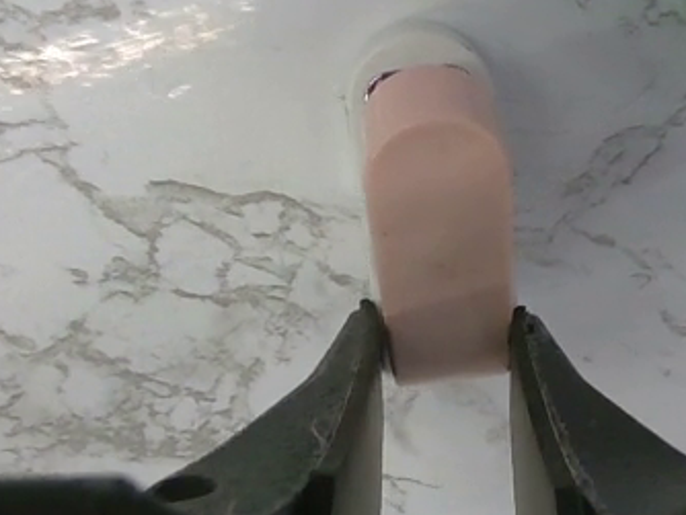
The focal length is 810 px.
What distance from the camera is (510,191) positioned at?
0.414 feet

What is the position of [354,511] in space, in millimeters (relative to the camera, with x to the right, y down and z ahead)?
(1, 29, 92)

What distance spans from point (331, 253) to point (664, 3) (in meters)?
0.082

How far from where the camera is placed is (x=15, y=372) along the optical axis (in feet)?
0.599

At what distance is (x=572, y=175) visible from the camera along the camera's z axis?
0.159 m

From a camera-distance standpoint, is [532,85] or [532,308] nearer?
[532,85]

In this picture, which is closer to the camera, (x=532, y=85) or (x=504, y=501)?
(x=532, y=85)

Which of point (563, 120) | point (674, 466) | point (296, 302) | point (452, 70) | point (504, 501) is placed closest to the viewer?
point (674, 466)

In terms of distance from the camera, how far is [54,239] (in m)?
0.167

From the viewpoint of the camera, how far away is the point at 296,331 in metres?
0.177

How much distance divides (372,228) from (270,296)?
49 millimetres

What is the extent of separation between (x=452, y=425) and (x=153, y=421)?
0.224 feet

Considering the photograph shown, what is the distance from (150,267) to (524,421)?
8.9 centimetres

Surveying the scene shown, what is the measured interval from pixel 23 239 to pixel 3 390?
0.126 feet

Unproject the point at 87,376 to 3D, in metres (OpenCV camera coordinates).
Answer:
(-0.054, 0.025, 0.183)

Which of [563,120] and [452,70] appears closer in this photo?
[452,70]

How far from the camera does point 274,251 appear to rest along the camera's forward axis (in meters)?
0.168

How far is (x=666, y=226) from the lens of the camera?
164 millimetres

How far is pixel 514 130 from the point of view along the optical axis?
0.155 meters

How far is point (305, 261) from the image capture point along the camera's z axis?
0.555 feet

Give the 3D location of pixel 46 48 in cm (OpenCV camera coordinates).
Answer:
(-5.2, -3.7, 14.9)

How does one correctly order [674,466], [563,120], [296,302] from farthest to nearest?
[296,302] → [563,120] → [674,466]

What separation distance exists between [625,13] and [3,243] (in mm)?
128
